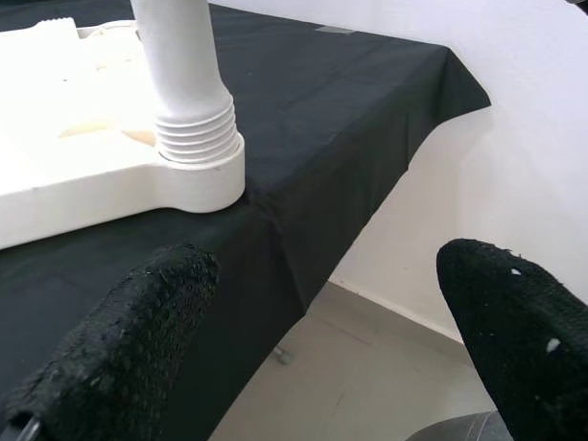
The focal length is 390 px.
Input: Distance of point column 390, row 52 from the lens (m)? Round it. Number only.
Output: 0.59
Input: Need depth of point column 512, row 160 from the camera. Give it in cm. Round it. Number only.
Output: 65
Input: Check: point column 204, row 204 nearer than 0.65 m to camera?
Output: yes
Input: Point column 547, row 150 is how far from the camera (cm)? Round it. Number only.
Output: 61
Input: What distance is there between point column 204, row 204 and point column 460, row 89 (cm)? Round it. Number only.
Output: 49
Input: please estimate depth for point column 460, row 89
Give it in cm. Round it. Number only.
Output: 59
